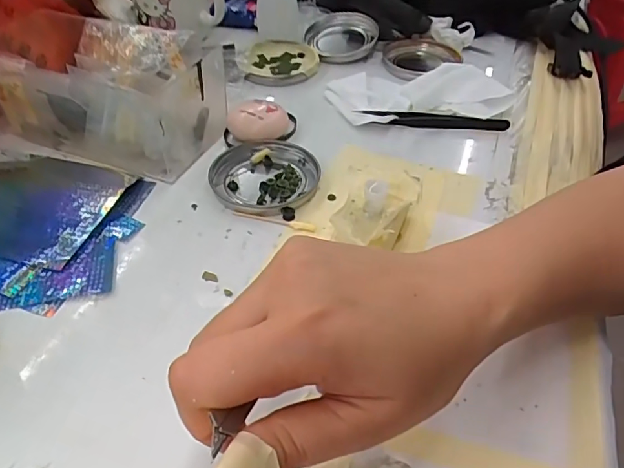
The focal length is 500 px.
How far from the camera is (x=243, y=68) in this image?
48.0cm

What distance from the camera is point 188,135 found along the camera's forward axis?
0.38m

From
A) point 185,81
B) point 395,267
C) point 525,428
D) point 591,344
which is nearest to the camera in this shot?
point 395,267

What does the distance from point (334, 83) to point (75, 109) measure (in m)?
0.23

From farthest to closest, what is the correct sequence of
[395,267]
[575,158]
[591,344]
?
[575,158] > [591,344] > [395,267]

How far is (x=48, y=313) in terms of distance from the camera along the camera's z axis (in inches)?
11.11

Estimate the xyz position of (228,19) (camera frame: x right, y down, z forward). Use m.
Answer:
(-0.095, -0.243, 0.564)

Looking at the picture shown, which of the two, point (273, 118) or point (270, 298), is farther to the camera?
point (273, 118)

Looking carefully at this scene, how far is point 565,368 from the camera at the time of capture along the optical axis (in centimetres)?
25.6

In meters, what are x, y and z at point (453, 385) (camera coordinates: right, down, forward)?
(0.052, 0.056, 0.184)

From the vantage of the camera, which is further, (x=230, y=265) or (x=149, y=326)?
(x=230, y=265)

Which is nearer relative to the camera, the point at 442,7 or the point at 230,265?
the point at 230,265

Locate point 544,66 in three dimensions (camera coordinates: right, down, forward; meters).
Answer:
(0.232, -0.168, 0.498)

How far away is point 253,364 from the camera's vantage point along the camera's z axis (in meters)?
0.15

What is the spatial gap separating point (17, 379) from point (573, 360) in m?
0.29

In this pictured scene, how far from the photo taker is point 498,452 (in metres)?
0.23

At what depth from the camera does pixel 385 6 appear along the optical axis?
50.6 cm

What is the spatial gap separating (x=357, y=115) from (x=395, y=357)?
303mm

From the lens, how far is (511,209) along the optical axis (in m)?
0.35

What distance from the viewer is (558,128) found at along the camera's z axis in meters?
0.42

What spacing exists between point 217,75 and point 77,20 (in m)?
0.13

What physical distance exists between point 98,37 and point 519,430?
0.40 meters

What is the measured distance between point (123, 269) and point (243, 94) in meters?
0.23
